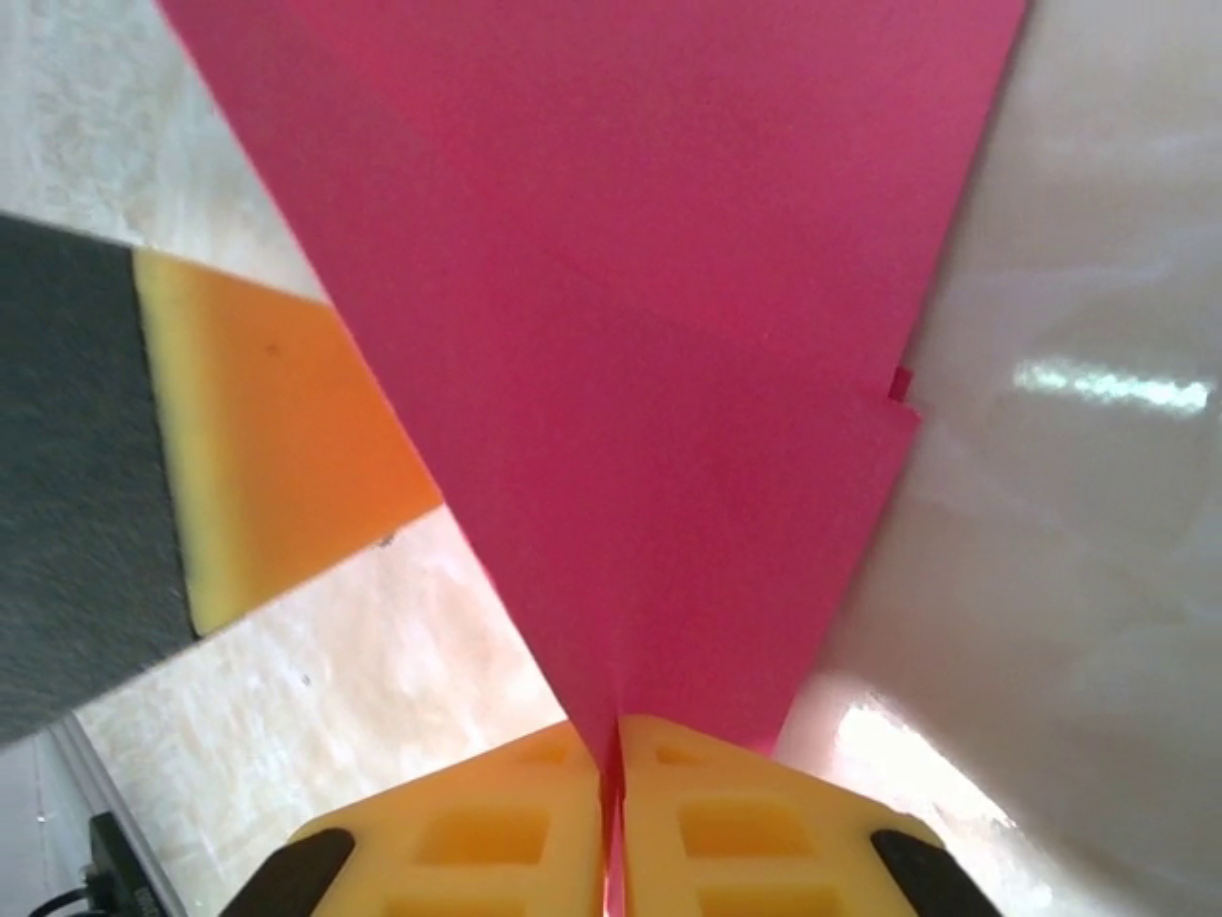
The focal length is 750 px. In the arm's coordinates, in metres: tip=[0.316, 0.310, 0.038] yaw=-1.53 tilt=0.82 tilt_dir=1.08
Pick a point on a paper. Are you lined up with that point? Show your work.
Paper: at (537, 316)
Spot straight below the gripper: (744, 687)
Error right in the image ≈ 0.004 m
Error up in the image ≈ 0.052 m
Image right, in the arm's axes = (cos(yaw), sin(yaw)) = (cos(-1.53), sin(-1.53)) = (0.041, -0.999)
Image up, in the arm's axes = (-sin(yaw), cos(yaw)) = (0.999, 0.041)
Move = error right × image right + error up × image up = 0.004 × (0.041, -0.999) + 0.052 × (0.999, 0.041) = (0.052, -0.002) m
Target = tip + move = (0.316, 0.310) + (0.052, -0.002) = (0.368, 0.308) m
Length of the move = √(0.052² + (-0.002)²) = 0.052 m
Lined up (within 0.02 m)? 0.052 ≥ 0.02, so no
